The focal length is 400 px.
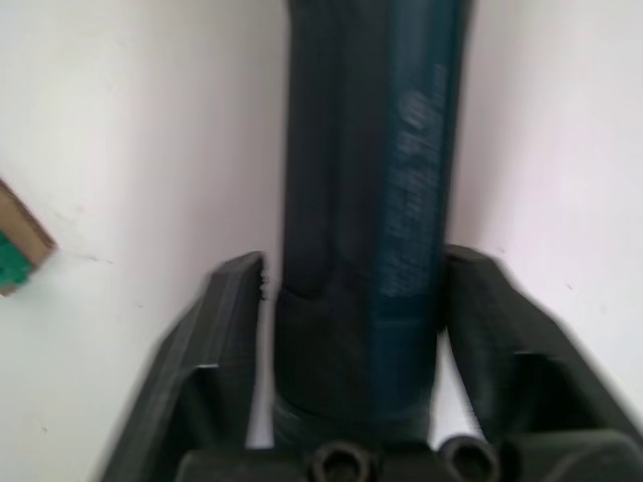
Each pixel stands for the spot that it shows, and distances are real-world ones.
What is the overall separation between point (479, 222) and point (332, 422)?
62 mm

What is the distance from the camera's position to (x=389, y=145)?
6.9 centimetres

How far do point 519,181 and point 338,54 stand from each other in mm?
60

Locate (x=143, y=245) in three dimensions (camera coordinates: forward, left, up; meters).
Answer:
(0.117, 0.053, -0.002)

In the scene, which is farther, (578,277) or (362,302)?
(578,277)

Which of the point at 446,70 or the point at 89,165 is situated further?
the point at 89,165

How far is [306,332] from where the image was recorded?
0.081 meters

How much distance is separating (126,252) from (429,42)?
0.101m

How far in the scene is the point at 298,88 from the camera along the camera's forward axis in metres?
0.077

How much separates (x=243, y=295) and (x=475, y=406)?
1.89 inches

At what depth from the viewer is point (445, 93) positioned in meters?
0.071

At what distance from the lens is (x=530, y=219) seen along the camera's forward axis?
0.334 ft

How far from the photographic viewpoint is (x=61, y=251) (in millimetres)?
122

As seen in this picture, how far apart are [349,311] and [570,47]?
0.084 metres

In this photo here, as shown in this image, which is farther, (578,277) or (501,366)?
(578,277)

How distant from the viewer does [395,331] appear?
7.6 cm

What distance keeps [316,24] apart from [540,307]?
0.064 meters

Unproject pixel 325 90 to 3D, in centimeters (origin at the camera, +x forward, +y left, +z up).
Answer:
(7.2, -0.1, 2.7)

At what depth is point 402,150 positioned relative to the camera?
6.9 cm

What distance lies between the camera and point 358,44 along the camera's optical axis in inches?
2.67

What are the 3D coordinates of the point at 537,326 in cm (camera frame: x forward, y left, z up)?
(6.5, -3.6, -1.5)
